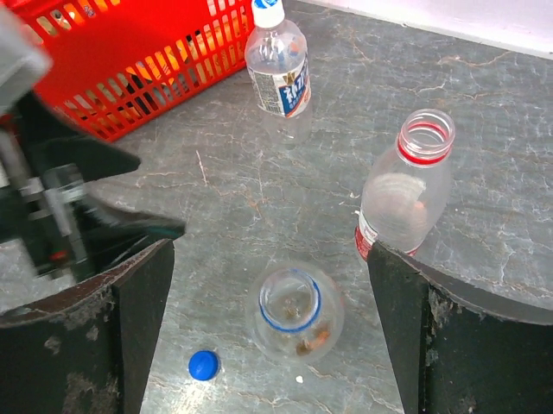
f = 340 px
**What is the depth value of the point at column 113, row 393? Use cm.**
The distance between the lens and the point at column 113, row 393 is 9.3 cm.

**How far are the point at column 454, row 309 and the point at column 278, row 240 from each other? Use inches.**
The actual distance between the point at column 454, row 309 and the point at column 278, row 240 is close to 13.7 in.

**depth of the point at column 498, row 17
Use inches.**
The point at column 498, row 17 has a depth from the camera of 19.7 in.

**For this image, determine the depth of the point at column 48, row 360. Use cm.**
The camera is separated from the point at column 48, row 360 by 6.6 cm.

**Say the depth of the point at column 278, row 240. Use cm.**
The camera sees the point at column 278, row 240 at a depth of 42.5 cm.

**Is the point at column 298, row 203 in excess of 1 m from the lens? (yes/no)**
No.

